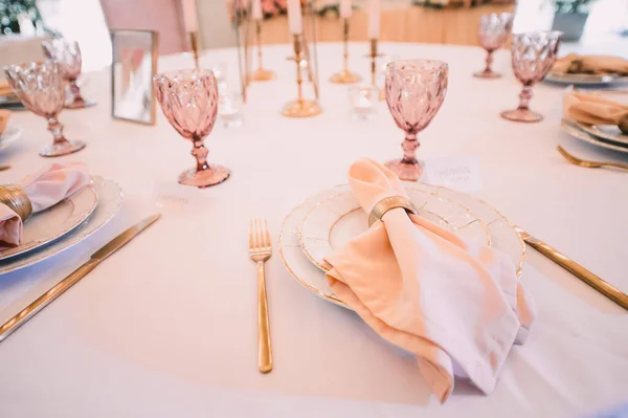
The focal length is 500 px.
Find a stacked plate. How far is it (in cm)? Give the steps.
Location: (350, 222)
Endpoints: (278, 241), (505, 218)
Apparent span = √((505 − 278)² + (241 − 218)²) = 228 px
Actual span ≈ 25.5 cm
Distance from the camera = focal length × actual span ÷ apparent span = 500 × 25.5 ÷ 228 = 55.9 cm
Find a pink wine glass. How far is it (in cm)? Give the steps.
Location: (413, 106)
Endpoints: (404, 179), (420, 60)
Apparent span = √((420 − 404)² + (179 − 60)²) = 120 px
Actual span ≈ 17.6 cm
Distance from the camera = focal length × actual span ÷ apparent span = 500 × 17.6 ÷ 120 = 73.3 cm
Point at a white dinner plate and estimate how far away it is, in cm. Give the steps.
Location: (316, 275)
Endpoints: (278, 249), (509, 222)
Apparent span = √((509 − 278)² + (249 − 222)²) = 233 px
Actual span ≈ 24.7 cm
Distance from the camera = focal length × actual span ÷ apparent span = 500 × 24.7 ÷ 233 = 53.0 cm
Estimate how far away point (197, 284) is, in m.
0.545
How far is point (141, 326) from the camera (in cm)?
49.4
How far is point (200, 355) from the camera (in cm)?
45.9
